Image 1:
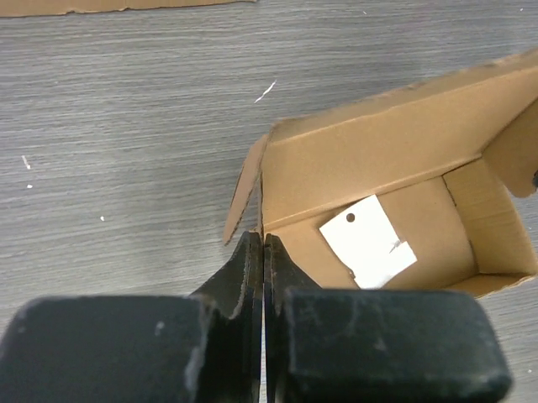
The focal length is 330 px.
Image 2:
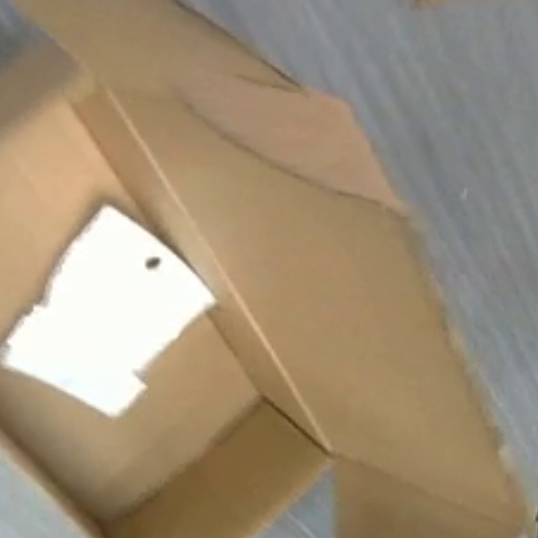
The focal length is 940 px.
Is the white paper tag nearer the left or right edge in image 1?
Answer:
Right
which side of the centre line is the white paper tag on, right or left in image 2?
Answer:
Left
